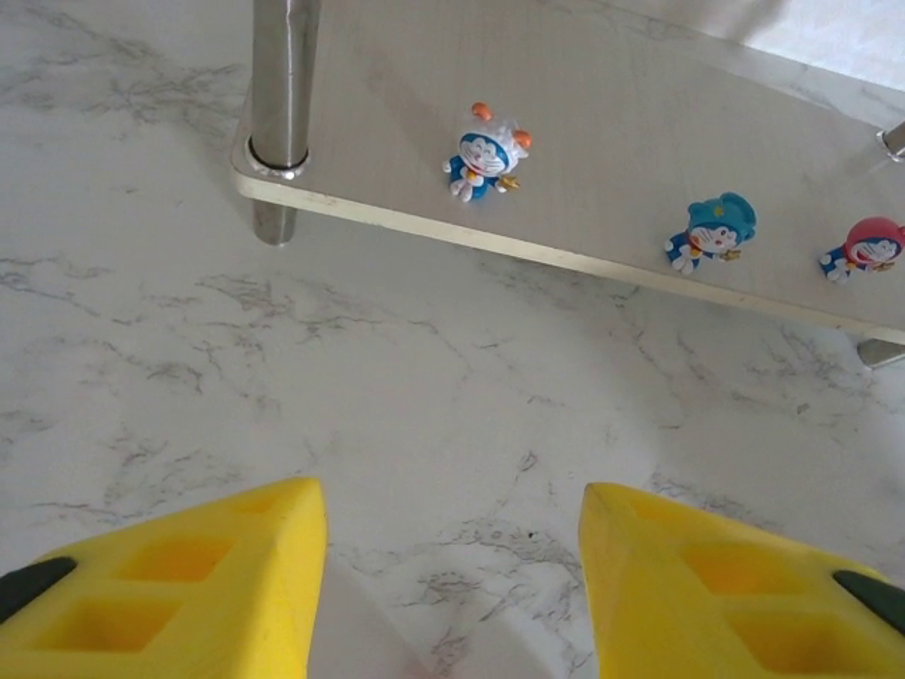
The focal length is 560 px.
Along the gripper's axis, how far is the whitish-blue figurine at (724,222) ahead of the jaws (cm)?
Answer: 20.8 cm
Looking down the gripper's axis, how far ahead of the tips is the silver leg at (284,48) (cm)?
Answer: 16.0 cm
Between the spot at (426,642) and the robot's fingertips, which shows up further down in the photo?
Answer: The spot at (426,642)
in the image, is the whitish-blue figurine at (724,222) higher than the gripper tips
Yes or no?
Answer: Yes
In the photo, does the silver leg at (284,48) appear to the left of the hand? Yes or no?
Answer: Yes
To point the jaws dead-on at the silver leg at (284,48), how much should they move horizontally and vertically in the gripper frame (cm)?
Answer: Left by 6.5 cm; up by 6.5 cm
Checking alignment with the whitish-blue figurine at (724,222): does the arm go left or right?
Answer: Right
